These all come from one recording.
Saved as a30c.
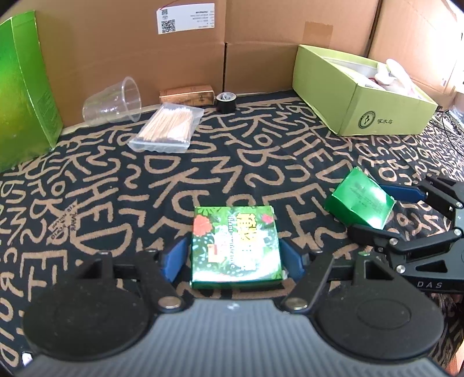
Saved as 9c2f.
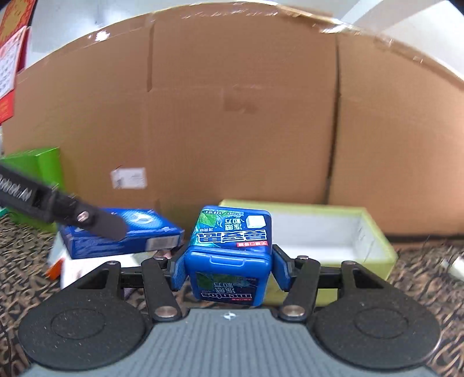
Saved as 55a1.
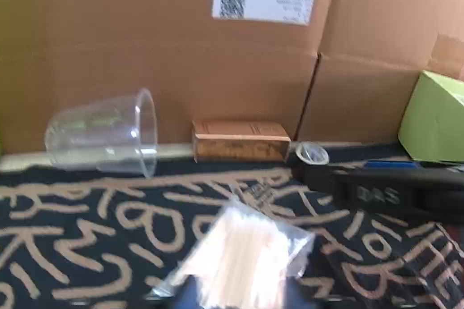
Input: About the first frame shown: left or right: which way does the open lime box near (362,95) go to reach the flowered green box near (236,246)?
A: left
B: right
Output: A
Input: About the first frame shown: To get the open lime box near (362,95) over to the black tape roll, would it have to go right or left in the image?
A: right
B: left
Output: B
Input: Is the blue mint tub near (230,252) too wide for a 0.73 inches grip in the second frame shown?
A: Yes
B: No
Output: A
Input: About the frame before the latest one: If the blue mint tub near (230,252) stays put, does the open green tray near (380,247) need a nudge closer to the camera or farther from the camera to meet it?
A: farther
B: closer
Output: B
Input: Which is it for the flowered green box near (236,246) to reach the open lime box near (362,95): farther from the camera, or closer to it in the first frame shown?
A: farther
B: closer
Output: A
